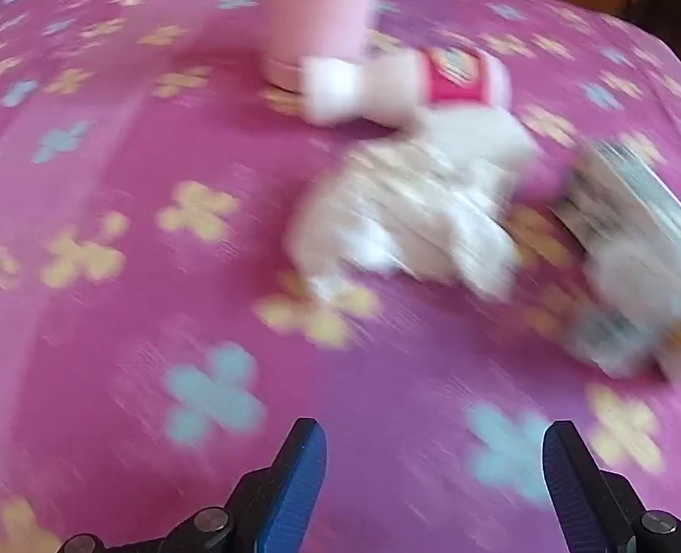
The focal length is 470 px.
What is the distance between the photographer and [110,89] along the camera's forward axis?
0.291 m

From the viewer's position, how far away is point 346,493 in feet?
0.475

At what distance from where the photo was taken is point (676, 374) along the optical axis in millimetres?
166

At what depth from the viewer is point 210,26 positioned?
358mm

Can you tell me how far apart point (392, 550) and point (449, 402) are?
0.195ft

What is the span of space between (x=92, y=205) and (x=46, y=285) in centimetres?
5.1

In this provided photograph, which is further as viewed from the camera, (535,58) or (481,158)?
(535,58)

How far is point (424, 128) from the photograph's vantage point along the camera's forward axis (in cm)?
22.1

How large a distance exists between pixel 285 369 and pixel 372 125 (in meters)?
0.161

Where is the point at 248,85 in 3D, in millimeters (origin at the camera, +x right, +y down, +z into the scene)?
(-65, -127, 293)

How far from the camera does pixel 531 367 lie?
0.177m

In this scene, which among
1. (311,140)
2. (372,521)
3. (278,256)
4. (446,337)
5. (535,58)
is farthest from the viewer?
(535,58)

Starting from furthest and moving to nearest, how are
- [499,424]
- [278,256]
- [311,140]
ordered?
[311,140]
[278,256]
[499,424]

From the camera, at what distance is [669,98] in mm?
376

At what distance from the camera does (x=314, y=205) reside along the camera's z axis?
0.196 meters

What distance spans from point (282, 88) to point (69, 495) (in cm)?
25.6

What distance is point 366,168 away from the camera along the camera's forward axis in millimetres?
199

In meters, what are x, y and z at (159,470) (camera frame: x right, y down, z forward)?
(-0.066, 0.064, 0.146)

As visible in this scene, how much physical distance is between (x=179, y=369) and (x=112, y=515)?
61mm

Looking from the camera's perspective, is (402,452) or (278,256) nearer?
(402,452)

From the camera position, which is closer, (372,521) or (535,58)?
(372,521)

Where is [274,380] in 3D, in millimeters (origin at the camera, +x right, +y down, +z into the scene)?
(-25, 37, 169)

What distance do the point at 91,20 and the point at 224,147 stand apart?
30.9 cm
